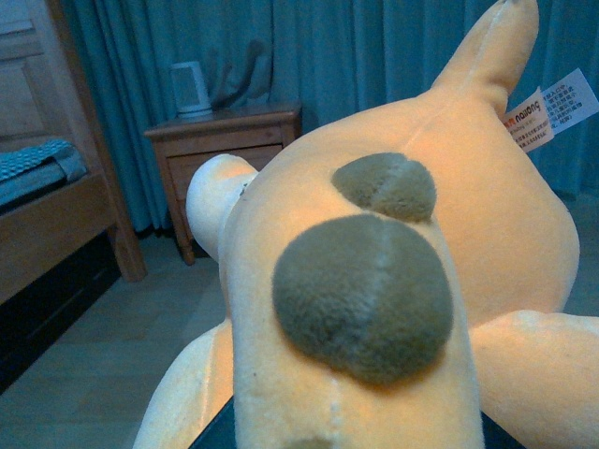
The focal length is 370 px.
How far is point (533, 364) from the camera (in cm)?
9.6
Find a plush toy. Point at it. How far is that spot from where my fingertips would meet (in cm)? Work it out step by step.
Where the fingertips would meet: at (328, 312), depth ~ 10.0 cm
Plush toy: at (343, 289), depth ~ 5.3 cm
Ahead = object depth - fingertip depth = 5.3 - 10.0 = -4.7 cm
Right of the fingertips ~ -0.1 cm
Down from the fingertips ~ -1.4 cm
Total distance = sqrt(ahead**2 + right**2 + down**2) = sqrt((-4.7)**2 + (-0.1)**2 + (-1.4)**2) = 4.9 cm
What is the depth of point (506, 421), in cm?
10.2
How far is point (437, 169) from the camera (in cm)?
12.0
